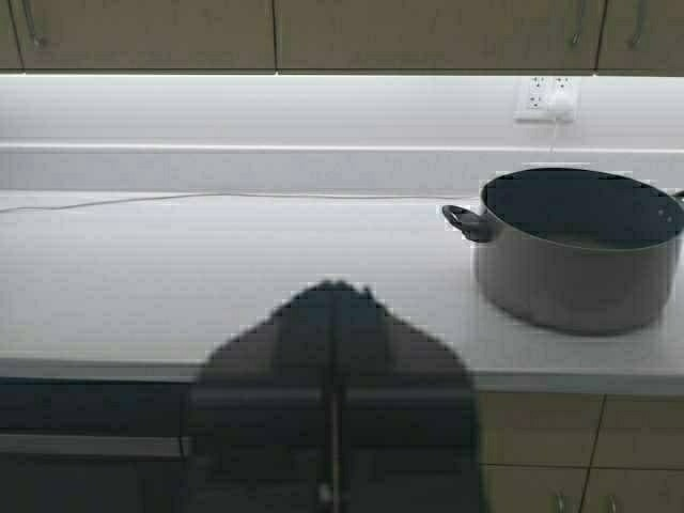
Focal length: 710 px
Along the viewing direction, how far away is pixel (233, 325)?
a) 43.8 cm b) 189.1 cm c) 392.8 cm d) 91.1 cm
d)
